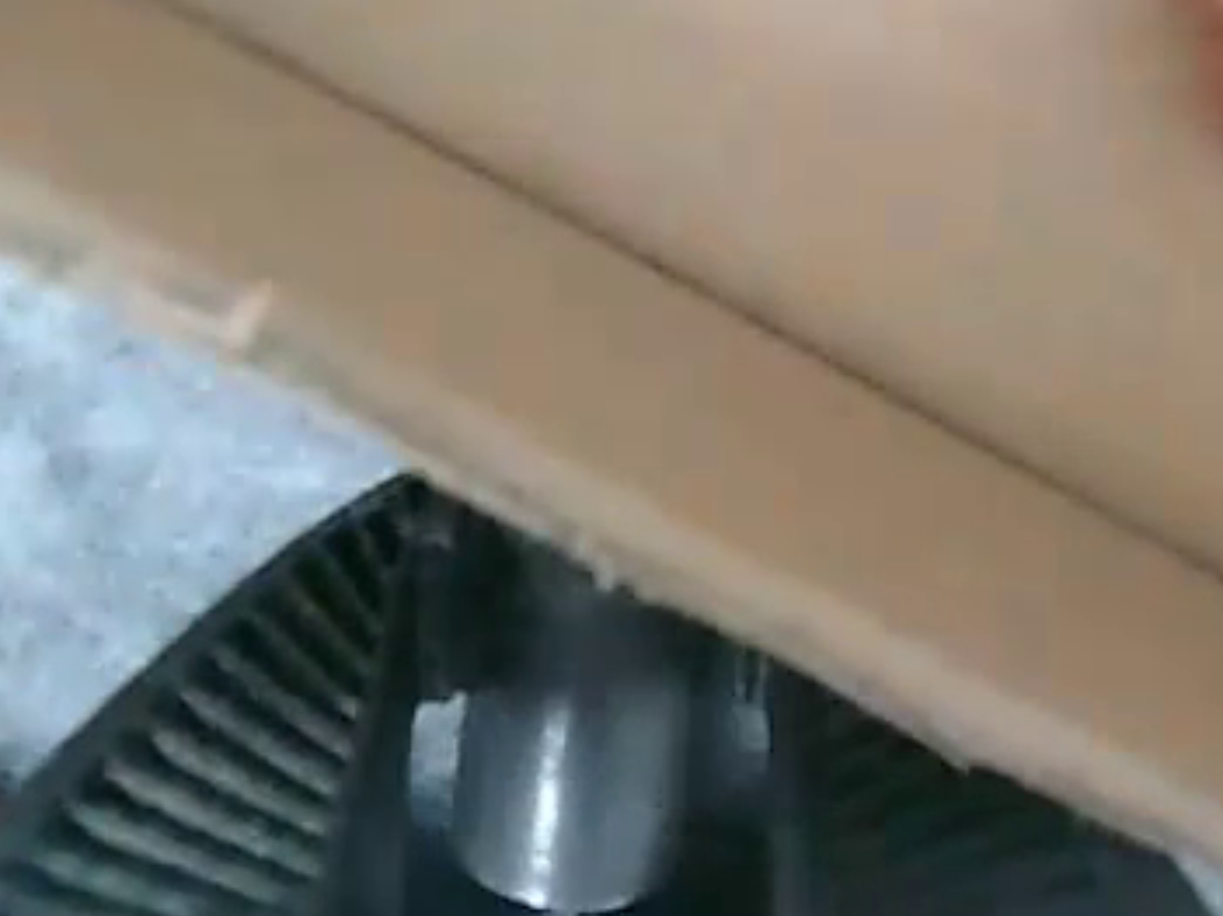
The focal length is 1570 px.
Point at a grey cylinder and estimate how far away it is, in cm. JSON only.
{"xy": [573, 774], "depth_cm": 11.1}
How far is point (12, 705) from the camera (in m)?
0.125
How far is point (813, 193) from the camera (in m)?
0.111
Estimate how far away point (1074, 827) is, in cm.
8.9
